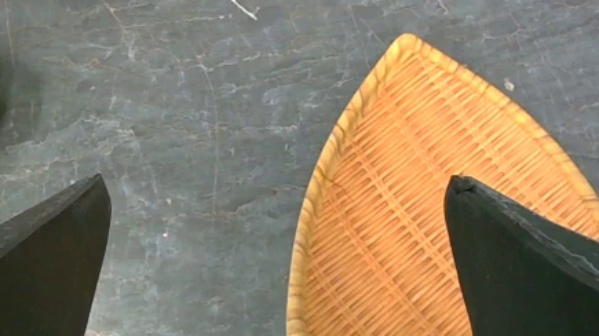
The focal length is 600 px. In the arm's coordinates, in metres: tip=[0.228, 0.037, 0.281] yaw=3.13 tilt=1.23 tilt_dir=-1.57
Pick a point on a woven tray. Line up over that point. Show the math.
Woven tray: at (428, 127)
Where the gripper would land: (291, 272)
Error right in the image ≈ 0.097 m
Error up in the image ≈ 0.103 m
Image right, in the arm's axes = (cos(yaw), sin(yaw)) = (cos(3.13), sin(3.13)) = (-1.000, 0.012)
Image up, in the arm's axes = (-sin(yaw), cos(yaw)) = (-0.012, -1.000)
Move = error right * image right + error up * image up = 0.097 * (-1.000, 0.012) + 0.103 * (-0.012, -1.000) = (-0.098, -0.102) m
Target = tip + move = (0.228, 0.037) + (-0.098, -0.102) = (0.130, -0.065) m
Distance to move = sqrt((-0.098)^2 + (-0.102)^2) = 0.141 m
Lined up before the move (within 0.02 m)? 0.141 >= 0.02, so no
